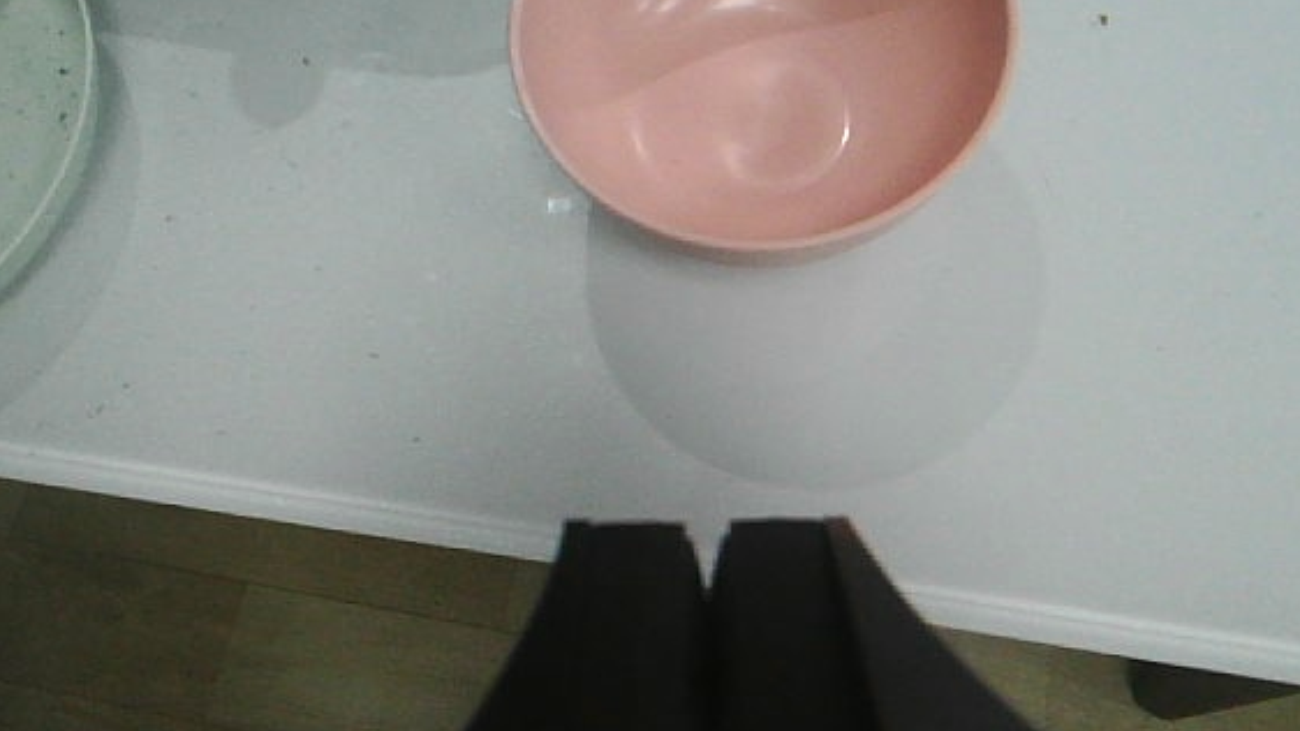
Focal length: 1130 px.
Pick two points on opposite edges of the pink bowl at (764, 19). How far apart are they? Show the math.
Real size: about 13.4 cm
Opposite edges: (512, 34), (1012, 34)
Size in pixels = 1012 - 512 = 500 px
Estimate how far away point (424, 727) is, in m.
1.023
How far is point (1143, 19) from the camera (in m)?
0.362
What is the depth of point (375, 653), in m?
1.051
